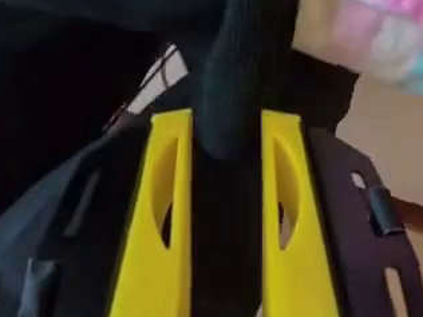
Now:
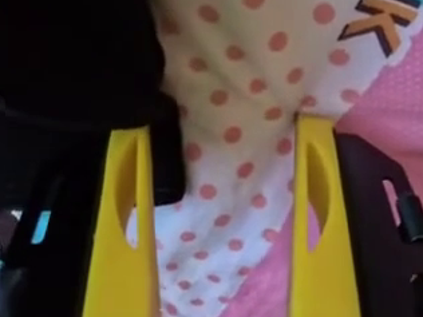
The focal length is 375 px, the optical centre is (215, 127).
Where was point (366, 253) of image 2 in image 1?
on the gripper
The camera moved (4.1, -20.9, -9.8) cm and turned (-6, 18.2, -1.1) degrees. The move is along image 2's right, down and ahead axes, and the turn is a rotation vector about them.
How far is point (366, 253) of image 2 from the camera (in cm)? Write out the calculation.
Match in image 1: it moves with the camera, so can't triangulate
Depth ~ 7.4 cm
